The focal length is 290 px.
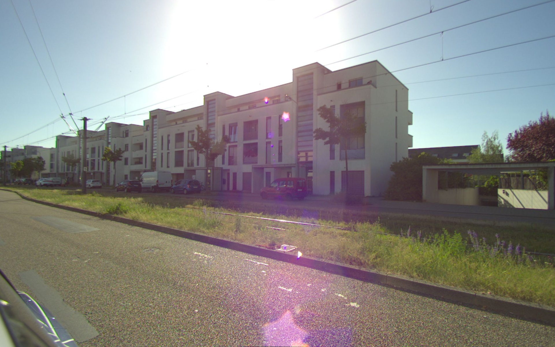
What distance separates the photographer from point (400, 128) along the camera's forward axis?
32332mm

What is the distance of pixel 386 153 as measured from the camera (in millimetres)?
28736

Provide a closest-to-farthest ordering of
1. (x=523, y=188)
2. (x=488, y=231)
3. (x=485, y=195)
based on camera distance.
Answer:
(x=488, y=231) → (x=523, y=188) → (x=485, y=195)

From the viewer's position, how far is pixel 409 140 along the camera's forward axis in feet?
115

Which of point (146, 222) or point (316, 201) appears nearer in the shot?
point (146, 222)

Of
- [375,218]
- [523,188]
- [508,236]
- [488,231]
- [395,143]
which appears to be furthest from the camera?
[395,143]

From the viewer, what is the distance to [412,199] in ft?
72.4

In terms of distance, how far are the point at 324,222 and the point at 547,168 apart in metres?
15.3

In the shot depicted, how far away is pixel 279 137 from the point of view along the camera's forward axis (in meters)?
32.2

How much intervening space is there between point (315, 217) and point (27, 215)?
38.2 ft

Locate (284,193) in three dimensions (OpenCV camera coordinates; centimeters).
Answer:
(82, 153, 2188)

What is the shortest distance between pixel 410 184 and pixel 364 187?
4.61 m

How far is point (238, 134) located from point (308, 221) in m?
27.3

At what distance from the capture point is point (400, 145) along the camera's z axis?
32.3 meters

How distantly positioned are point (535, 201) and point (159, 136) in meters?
48.3

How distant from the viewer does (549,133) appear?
2208 cm

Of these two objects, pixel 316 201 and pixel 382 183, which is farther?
pixel 382 183

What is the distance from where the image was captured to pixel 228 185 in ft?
130

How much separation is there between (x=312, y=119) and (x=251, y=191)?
9.58m

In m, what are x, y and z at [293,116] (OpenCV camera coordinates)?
(2.16, -5.82, 30.87)

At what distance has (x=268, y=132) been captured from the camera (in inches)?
1314

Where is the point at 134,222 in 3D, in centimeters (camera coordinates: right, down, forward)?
(-428, 150, 891)
